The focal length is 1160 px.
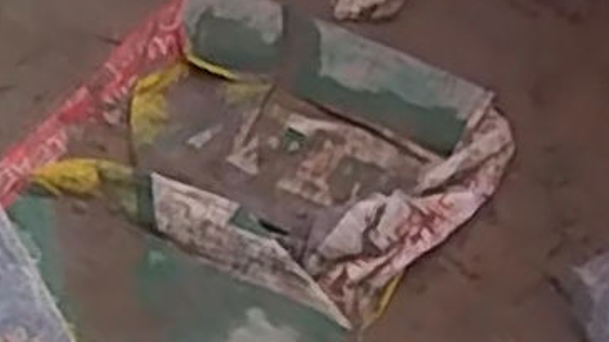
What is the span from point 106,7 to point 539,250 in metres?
0.45

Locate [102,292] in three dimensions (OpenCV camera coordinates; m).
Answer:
(-0.156, 0.094, 0.892)

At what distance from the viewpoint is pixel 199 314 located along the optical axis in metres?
0.87

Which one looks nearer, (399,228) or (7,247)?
(7,247)

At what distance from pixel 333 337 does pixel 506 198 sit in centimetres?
19.3

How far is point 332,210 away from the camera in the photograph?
0.94 metres

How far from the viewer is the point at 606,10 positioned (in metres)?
1.07

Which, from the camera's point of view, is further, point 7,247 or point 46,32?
point 46,32

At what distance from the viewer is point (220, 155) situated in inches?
38.62

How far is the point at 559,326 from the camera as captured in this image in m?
0.88

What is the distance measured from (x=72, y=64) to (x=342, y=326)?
349 millimetres

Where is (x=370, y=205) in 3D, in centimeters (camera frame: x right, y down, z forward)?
(5.3, 2.8, 92.9)

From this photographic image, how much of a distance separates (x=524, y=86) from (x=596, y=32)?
9.8 centimetres

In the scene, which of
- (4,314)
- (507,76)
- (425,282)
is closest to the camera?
(4,314)

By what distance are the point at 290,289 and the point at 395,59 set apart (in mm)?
250

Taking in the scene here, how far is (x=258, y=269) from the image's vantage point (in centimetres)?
89.0

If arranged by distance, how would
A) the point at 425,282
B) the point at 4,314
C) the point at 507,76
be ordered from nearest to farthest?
the point at 4,314, the point at 425,282, the point at 507,76

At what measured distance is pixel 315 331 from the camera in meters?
0.87

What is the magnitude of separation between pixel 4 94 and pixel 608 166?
51.7cm

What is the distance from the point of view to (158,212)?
92.8 centimetres

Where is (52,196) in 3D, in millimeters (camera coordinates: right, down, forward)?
(-205, 21, 939)

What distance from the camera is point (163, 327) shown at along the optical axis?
34.23 inches
